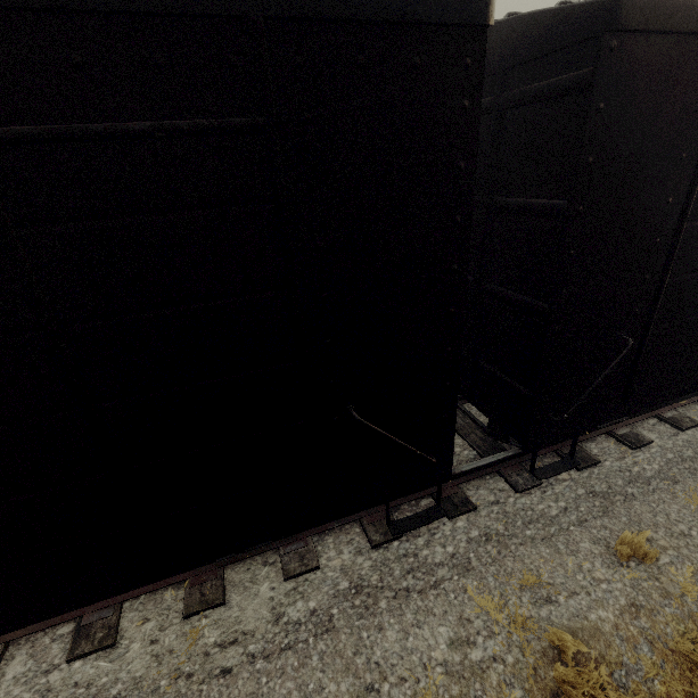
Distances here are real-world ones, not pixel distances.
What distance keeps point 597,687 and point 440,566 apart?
1.53m

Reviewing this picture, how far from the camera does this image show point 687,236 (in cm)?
343

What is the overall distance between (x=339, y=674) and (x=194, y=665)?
1.37 m

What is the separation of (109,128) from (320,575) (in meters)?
4.28

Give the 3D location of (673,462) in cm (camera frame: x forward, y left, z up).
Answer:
(518, -458, -162)

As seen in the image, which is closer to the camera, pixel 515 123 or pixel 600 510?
pixel 515 123

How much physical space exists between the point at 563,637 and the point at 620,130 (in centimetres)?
436

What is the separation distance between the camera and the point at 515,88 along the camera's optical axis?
3.16 meters

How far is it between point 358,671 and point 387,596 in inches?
27.9

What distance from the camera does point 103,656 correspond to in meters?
3.41

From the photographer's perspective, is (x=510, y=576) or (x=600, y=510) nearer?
(x=510, y=576)

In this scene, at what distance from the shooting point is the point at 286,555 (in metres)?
4.16

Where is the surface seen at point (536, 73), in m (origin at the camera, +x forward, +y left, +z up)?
(2.94, -1.49, 2.19)

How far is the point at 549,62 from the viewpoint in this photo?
9.28 feet

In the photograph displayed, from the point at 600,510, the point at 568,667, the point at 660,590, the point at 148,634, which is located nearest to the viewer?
the point at 568,667

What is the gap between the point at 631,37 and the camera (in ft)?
8.06

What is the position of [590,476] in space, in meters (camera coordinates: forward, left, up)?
(4.99, -3.29, -1.75)

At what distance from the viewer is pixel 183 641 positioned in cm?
349

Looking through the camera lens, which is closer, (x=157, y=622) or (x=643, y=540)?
(x=157, y=622)

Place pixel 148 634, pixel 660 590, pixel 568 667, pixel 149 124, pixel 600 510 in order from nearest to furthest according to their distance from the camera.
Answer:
1. pixel 149 124
2. pixel 568 667
3. pixel 148 634
4. pixel 660 590
5. pixel 600 510

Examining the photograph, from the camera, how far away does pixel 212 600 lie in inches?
148

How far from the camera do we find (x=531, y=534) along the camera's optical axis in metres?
4.38

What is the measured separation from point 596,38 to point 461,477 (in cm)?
460
